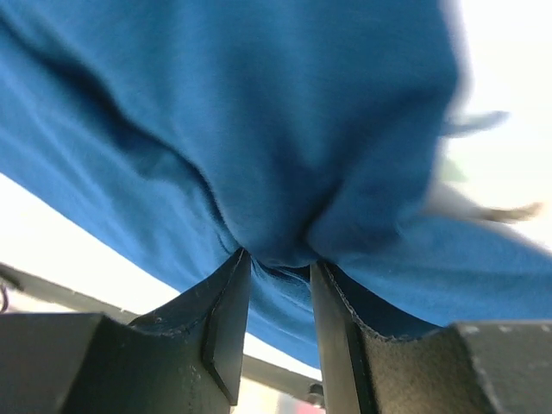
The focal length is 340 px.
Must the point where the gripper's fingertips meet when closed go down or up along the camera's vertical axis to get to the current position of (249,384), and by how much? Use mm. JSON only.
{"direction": "down", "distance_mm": 220}

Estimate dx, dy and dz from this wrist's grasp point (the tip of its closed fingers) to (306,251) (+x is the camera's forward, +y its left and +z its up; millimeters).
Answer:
(-21, -10, 3)

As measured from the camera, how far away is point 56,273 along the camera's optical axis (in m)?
0.37

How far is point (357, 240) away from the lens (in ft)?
0.38

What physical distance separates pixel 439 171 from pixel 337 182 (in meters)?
0.03

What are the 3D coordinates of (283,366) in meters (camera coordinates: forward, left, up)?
(0.360, 0.000, -0.164)

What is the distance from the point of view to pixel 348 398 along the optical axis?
0.07m

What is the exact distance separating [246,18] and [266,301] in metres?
0.13

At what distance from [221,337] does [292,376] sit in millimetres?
333

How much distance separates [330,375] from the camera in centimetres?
8.7

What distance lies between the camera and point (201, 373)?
62 millimetres

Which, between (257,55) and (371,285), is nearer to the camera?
(257,55)

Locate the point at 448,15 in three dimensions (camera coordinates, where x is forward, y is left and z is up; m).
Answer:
(0.065, -0.032, 0.039)

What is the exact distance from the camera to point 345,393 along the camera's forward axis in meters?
0.07

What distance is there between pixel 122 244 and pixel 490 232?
165 millimetres

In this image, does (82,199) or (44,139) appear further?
(82,199)

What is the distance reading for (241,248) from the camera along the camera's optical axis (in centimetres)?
13.8

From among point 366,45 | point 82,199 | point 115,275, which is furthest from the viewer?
point 115,275

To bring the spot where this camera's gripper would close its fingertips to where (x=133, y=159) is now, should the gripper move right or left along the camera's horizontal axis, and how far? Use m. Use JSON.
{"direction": "left", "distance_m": 0.053}

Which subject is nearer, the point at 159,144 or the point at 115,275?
the point at 159,144

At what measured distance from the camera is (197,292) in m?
0.09

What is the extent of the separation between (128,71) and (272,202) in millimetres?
58

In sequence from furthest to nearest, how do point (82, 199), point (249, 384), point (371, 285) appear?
point (249, 384) → point (82, 199) → point (371, 285)

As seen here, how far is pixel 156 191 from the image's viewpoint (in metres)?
0.14

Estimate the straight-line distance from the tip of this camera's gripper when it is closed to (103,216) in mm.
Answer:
87

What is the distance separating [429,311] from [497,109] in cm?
9.1

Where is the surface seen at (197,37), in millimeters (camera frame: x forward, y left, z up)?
(84, 21, 44)
